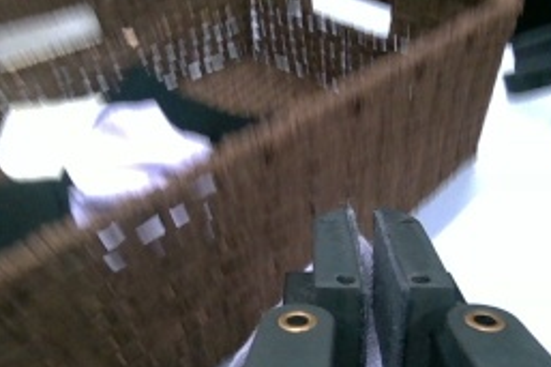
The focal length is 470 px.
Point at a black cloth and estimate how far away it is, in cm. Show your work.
Location: (191, 114)
Endpoints: (123, 84), (236, 130)
Apparent size = √((236 - 123)² + (130 - 84)²) = 122 px
True size ≈ 8.6 cm
Distance = focal length × true size / apparent size = 470 × 8.6 / 122 = 33.1 cm
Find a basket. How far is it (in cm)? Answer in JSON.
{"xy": [114, 303], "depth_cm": 15.4}
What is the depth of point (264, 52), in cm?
45.8
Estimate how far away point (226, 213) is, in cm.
17.3
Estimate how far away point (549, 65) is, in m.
0.347
